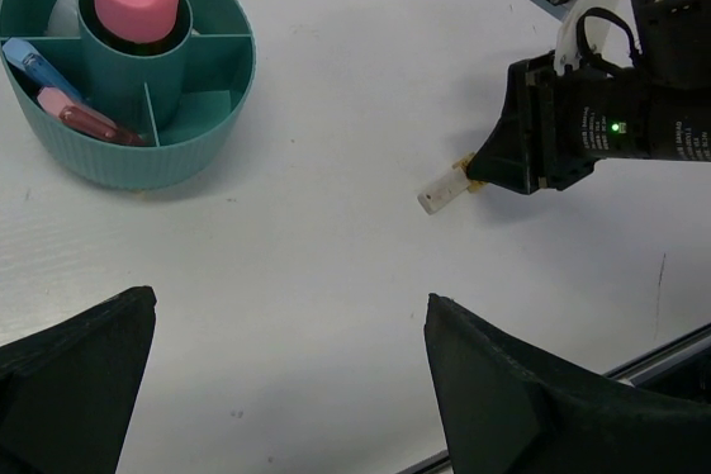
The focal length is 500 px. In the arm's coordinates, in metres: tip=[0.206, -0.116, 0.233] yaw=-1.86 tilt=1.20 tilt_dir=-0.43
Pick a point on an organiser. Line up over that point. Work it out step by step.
Organiser: at (170, 108)
Spot straight below the gripper: (193, 357)
Error right in the image ≈ -0.034 m
Error up in the image ≈ 0.162 m
Image right, in the arm's axes = (cos(yaw), sin(yaw)) = (cos(-1.86), sin(-1.86)) = (-0.285, -0.958)
Image up, in the arm's axes = (-sin(yaw), cos(yaw)) = (0.958, -0.285)
Move = error right × image right + error up × image up = -0.034 × (-0.285, -0.958) + 0.162 × (0.958, -0.285) = (0.165, -0.014) m
New position = tip + move = (0.206, -0.116) + (0.165, -0.014) = (0.371, -0.130) m
Distance to move = √(0.165² + (-0.014)²) = 0.166 m
Already lined up (within 0.02 m)? 0.166 ≥ 0.02, so no
